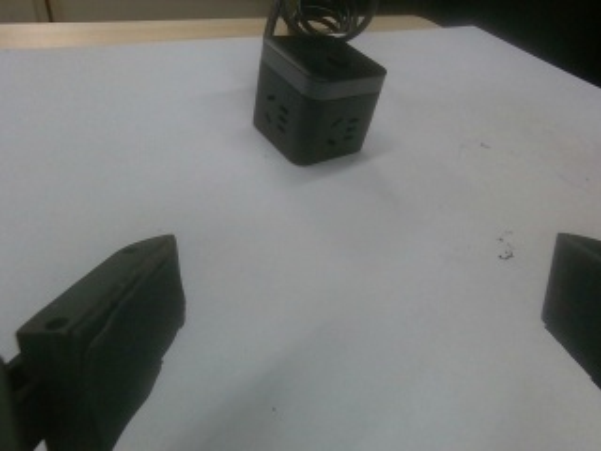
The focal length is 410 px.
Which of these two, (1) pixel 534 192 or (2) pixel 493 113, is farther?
(2) pixel 493 113

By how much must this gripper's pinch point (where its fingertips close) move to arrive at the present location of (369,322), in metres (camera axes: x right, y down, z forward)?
(0.014, 0.035, 0.066)

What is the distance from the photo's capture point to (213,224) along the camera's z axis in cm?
20.4

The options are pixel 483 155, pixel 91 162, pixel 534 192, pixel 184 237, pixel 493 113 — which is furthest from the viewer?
pixel 493 113

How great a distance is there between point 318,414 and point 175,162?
0.15 metres

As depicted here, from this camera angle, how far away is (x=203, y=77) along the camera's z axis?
0.31 meters

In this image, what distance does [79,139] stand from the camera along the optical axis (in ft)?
0.76

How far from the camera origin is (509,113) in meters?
0.38

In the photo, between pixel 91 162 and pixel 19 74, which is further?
pixel 19 74

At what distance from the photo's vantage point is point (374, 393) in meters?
0.15

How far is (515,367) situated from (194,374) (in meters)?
0.14

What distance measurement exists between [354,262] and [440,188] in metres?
0.10

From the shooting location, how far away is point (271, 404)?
0.478ft

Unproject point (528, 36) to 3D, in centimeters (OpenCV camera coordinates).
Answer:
(36.6, -30.3, 63.0)

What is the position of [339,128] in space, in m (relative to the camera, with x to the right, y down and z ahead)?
(0.024, -0.059, 0.248)

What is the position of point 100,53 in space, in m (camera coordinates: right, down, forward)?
(-0.147, -0.127, 0.308)

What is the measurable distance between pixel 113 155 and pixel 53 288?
90mm

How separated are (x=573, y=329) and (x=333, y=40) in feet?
0.77

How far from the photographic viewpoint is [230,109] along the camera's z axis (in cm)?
28.6

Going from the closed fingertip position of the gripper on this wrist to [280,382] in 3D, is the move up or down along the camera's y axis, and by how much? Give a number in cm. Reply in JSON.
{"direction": "down", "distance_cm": 5.1}

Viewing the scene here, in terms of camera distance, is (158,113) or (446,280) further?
(158,113)

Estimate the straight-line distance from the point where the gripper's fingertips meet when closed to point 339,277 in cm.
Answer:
8.4

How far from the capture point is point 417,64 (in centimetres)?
43.1

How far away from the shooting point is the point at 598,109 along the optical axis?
1.462 feet

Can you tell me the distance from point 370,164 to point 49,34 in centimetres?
30.6

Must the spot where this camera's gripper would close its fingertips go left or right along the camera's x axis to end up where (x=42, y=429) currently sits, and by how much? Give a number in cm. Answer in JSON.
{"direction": "left", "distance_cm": 5.5}

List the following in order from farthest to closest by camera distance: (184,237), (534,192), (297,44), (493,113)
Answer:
(493,113) → (534,192) → (297,44) → (184,237)
